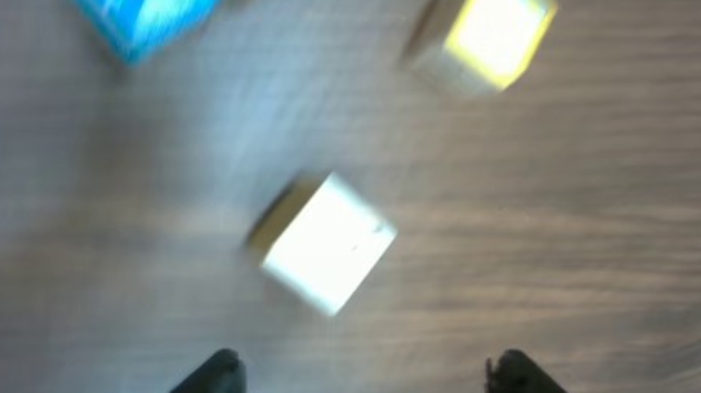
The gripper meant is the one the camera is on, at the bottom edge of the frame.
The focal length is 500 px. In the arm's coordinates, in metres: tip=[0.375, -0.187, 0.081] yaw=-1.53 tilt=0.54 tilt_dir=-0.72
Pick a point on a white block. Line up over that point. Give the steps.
White block: at (322, 238)
Where the gripper would land: (262, 274)
Offset right in the image ≈ 0.013 m
Offset up in the image ≈ 0.016 m
Image right, in the arm's axes = (cos(yaw), sin(yaw)) = (cos(-1.53), sin(-1.53)) = (0.041, -0.999)
Image up, in the arm's axes = (-sin(yaw), cos(yaw)) = (0.999, 0.041)
Move = offset right · image right + offset up · image up = 0.013 · (0.041, -0.999) + 0.016 · (0.999, 0.041) = (0.017, -0.012) m
New position = tip + move = (0.375, -0.187) + (0.017, -0.012) = (0.392, -0.199) m
Length of the move = √(0.017² + (-0.012)²) = 0.021 m
Lined up already (within 0.02 m)? 0.021 ≥ 0.02, so no
